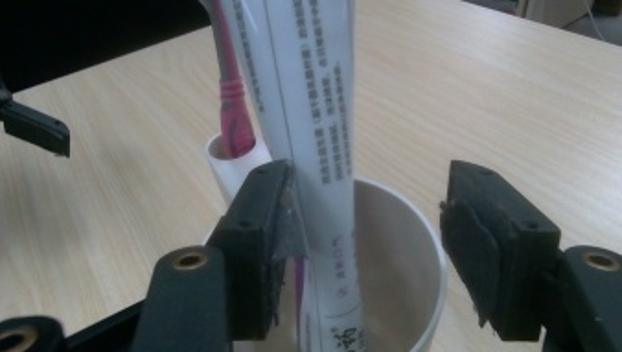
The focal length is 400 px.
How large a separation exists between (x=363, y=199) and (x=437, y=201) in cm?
12.6

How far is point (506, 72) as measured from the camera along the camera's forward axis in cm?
36.2

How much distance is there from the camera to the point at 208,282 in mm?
62

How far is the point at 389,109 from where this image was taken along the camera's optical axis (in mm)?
339

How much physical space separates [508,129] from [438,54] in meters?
0.14

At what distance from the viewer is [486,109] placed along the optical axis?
0.32m

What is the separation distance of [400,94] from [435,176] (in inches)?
4.17

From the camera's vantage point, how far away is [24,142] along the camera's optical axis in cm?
36.4

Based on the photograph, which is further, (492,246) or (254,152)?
(254,152)

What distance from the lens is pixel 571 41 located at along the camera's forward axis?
392 mm

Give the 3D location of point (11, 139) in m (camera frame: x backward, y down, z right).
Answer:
(-0.371, -0.033, -0.268)

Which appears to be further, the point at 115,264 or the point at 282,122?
the point at 115,264

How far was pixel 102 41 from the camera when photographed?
0.54 metres

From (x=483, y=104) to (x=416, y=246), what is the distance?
0.785 ft

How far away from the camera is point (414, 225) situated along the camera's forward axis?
13.3cm

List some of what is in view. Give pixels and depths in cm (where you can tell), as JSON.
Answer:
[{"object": "pink toothbrush", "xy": [223, 54]}, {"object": "narrow white holder", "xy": [236, 164], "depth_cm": 15.7}, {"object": "cup", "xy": [403, 312]}, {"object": "white toothpaste tube", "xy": [311, 118], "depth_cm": 10.6}]

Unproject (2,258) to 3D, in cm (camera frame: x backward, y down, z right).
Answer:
(-26.9, 5.3, -19.8)

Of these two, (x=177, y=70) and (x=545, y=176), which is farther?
(x=177, y=70)
